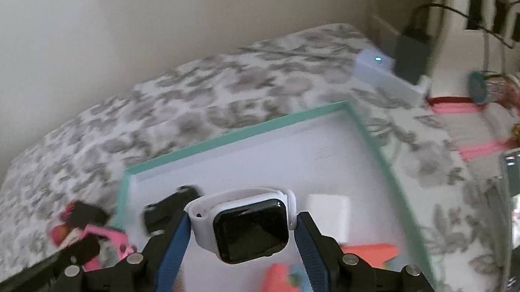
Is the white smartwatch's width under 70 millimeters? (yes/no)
yes
